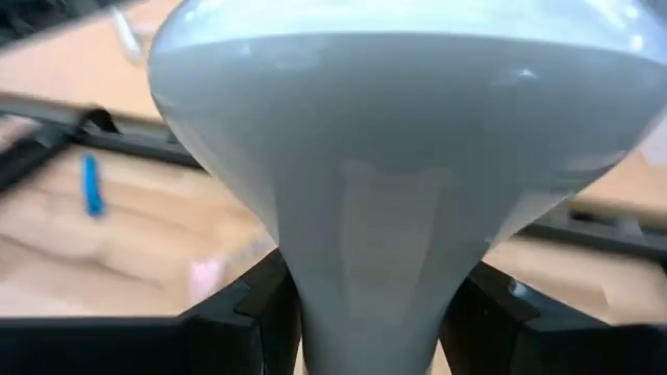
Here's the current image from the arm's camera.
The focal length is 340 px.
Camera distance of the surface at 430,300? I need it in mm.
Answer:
approximately 70 millimetres
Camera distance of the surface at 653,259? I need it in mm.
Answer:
approximately 397 millimetres
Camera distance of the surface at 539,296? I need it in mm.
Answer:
approximately 66 millimetres
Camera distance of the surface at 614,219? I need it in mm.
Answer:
approximately 452 millimetres
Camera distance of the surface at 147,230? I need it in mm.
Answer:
approximately 428 millimetres
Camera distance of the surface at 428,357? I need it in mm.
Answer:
approximately 85 millimetres
